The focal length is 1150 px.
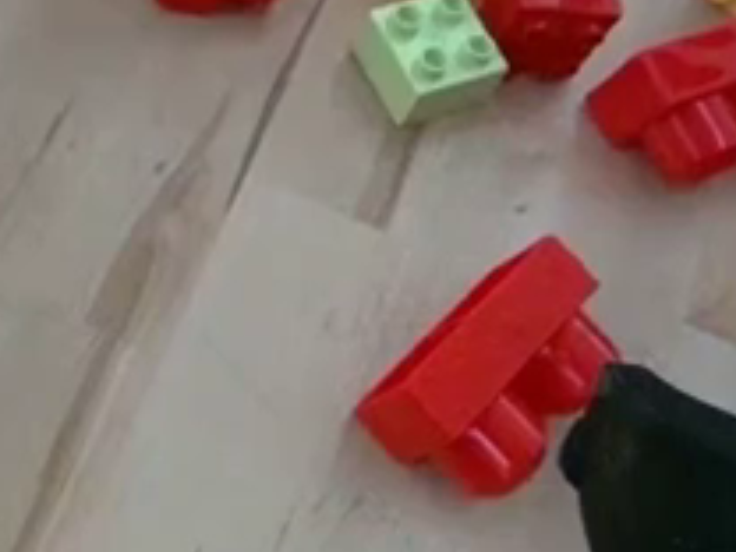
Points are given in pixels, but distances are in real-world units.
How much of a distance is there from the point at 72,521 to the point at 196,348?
0.189 feet

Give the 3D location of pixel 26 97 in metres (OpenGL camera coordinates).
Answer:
(-0.100, 0.053, -0.325)

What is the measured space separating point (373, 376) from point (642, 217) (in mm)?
103

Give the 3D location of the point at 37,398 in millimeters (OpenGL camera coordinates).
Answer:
(-86, -32, -290)

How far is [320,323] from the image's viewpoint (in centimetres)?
32.4

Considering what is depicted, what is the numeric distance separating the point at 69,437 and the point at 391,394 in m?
0.082

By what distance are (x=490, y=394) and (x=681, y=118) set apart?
0.379ft

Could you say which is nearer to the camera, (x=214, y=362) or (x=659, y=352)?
(x=214, y=362)

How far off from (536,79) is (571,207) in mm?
45

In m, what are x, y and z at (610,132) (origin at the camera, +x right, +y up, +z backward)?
(0.071, 0.044, -0.375)

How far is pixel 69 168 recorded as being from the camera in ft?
1.049

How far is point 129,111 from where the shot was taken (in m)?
0.333

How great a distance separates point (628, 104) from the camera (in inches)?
14.37

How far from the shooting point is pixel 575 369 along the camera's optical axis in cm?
31.3

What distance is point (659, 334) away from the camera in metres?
0.355

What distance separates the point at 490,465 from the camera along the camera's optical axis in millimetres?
297

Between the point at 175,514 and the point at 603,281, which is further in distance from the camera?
the point at 603,281

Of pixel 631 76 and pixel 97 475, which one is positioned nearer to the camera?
pixel 97 475

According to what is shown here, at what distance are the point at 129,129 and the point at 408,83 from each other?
83 mm

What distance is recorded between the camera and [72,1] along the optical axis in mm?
343

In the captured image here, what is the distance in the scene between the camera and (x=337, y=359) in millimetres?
321
